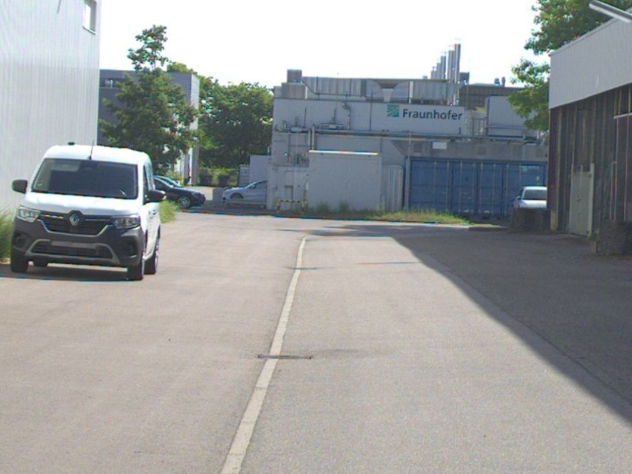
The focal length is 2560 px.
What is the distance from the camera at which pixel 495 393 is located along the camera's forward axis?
18774 millimetres

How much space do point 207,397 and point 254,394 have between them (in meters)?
0.48

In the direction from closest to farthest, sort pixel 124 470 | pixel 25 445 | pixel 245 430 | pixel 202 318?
pixel 124 470, pixel 25 445, pixel 245 430, pixel 202 318

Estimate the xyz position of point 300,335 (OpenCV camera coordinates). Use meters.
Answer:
(-0.16, 0.99, 25.86)

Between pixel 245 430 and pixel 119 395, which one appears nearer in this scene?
pixel 245 430

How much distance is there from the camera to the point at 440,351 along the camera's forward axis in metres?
23.2

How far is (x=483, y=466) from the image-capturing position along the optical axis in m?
13.6

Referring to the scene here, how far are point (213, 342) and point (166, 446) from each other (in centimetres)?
950

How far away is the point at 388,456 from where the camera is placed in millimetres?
14180

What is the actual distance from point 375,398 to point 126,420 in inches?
114

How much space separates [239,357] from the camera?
2218 cm

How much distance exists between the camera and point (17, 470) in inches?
502

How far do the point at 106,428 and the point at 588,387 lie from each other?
200 inches

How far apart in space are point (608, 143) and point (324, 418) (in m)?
56.9

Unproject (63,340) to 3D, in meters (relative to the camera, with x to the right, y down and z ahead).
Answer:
(-2.23, 0.90, 22.64)

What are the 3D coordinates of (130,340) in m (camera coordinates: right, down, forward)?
(-1.69, 0.93, 23.36)

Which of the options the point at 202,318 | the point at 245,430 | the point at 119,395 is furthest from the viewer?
the point at 202,318

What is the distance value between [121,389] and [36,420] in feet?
9.02

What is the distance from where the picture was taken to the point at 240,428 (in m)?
15.8

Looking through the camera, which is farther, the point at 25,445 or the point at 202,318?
the point at 202,318

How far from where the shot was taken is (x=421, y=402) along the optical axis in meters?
17.8

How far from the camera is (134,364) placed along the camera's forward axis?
2040 cm

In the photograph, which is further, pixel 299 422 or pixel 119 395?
pixel 119 395
